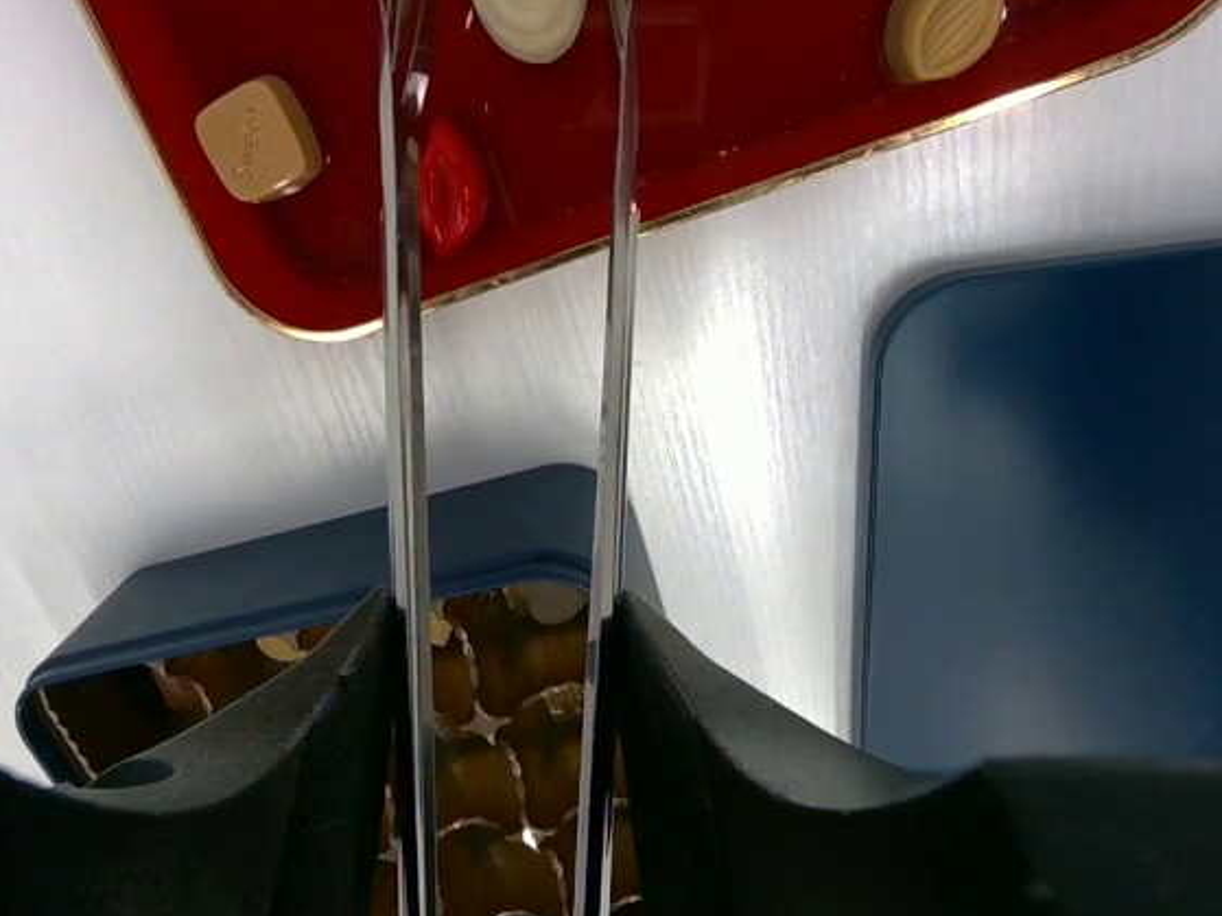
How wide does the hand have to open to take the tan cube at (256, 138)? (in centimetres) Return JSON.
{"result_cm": 2.6}
